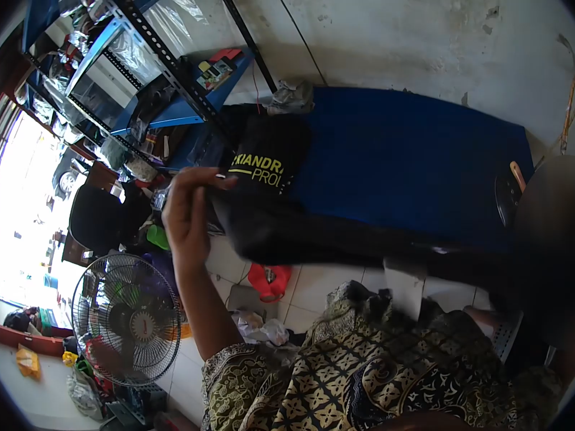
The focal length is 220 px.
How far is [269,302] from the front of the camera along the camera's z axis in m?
1.386

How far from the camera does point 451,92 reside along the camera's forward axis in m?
0.564

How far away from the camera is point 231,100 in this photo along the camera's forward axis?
3.440 ft

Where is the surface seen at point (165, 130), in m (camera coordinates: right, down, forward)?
(-0.792, -0.539, 1.188)

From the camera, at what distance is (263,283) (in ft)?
4.682

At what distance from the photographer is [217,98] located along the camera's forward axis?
2.169ft

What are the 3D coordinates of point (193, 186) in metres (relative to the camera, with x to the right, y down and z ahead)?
(-0.091, -0.027, 0.199)

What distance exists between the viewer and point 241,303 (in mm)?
1348

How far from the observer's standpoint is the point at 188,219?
21.5 cm

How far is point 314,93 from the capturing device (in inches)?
34.37

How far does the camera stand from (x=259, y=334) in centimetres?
133.5

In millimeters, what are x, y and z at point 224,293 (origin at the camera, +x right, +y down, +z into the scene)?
(-467, 574, 1516)

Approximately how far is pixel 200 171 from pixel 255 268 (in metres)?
1.307
